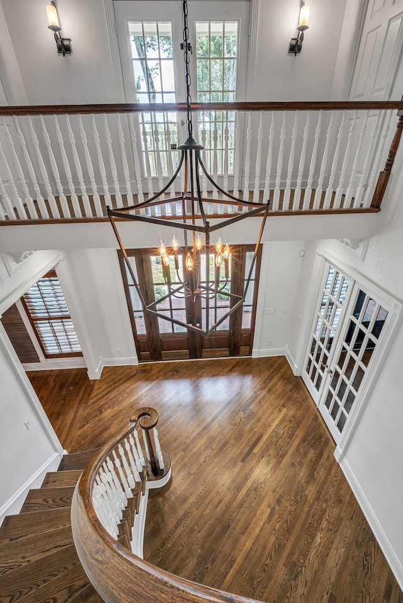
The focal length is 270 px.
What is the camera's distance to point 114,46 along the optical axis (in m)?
3.06

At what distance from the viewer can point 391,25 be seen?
246cm

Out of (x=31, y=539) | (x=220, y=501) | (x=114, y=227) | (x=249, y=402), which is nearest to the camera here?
(x=114, y=227)

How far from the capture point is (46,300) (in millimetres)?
4359

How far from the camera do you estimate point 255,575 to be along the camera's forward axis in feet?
7.89

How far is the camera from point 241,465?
3.24 metres

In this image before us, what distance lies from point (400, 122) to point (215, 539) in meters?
4.03

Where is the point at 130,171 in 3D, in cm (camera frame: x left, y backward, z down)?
(89, -345, -163)

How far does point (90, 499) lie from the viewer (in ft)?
4.68

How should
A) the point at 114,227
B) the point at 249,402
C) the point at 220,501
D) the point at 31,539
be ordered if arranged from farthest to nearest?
the point at 249,402 → the point at 220,501 → the point at 31,539 → the point at 114,227

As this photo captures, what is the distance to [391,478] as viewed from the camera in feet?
7.94

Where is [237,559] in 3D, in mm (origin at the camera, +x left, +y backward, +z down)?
(-331, -2500, 2357)

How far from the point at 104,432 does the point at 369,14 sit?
5.63 m

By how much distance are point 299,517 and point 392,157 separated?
3.49 m

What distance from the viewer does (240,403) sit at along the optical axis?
13.2 ft

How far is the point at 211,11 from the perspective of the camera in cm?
307

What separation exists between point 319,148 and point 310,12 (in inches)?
53.1

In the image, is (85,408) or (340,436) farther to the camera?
(85,408)

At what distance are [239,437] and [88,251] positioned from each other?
10.8 ft

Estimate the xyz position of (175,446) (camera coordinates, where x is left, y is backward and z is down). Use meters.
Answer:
(0.33, -3.46, 1.83)

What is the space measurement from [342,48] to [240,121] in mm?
1297

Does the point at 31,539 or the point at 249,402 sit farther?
the point at 249,402

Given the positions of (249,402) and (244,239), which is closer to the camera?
(244,239)
